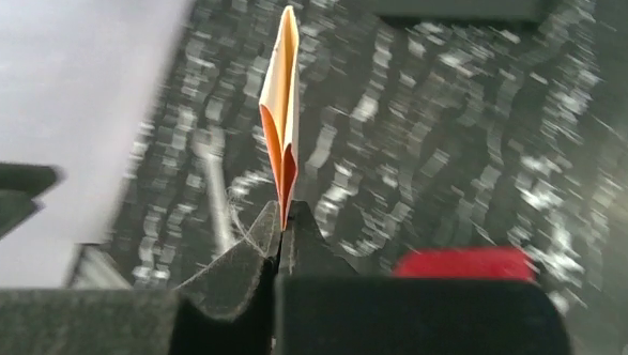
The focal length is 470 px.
Between the spot at pixel (578, 21) and the spot at pixel (450, 195), what's the distance, in meters? Leave out the unit.
0.181

I need the actual distance from the spot at pixel (240, 216) to the spot at pixel (159, 187), not the on-screen one. (Unit: meters) Leave out the unit.
0.176

Distance of the spot at pixel (549, 125) from the lens, in meters? Leave out the unit.
0.385

closest to cam between the spot at pixel (159, 187) and the spot at pixel (450, 195)?
spot at pixel (450, 195)

